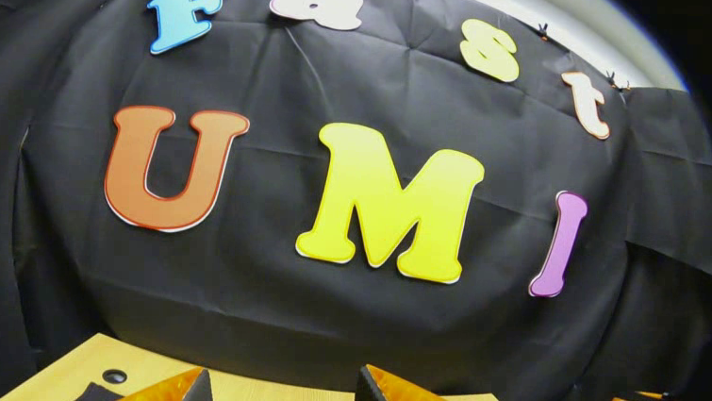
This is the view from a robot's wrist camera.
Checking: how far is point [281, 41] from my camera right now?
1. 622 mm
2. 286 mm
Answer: 1
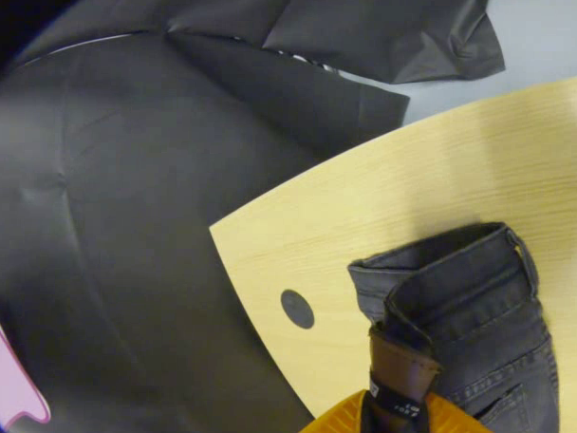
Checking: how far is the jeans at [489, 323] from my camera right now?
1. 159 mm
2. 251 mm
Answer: 1
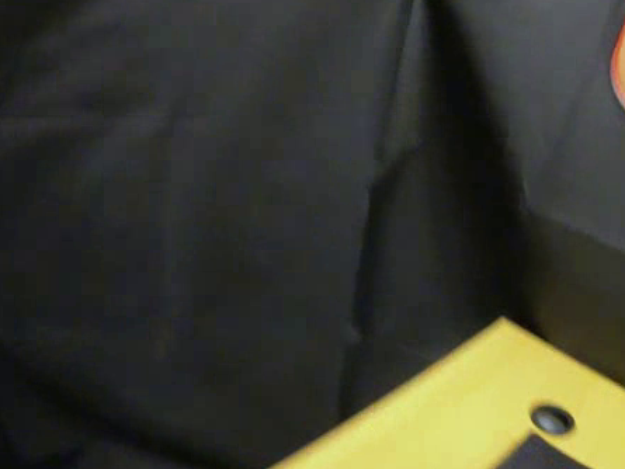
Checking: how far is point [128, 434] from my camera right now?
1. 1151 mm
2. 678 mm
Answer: 2
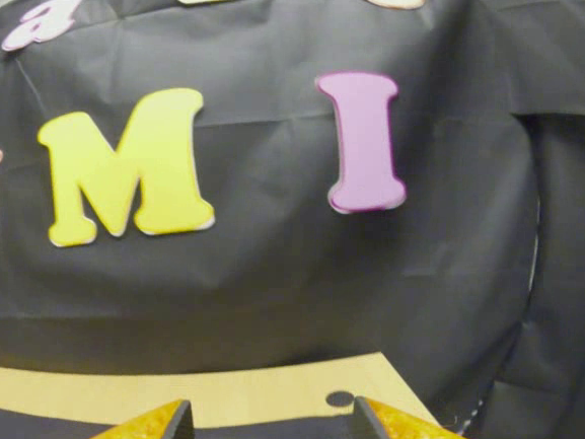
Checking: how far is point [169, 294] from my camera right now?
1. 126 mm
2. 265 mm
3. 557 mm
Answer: 3
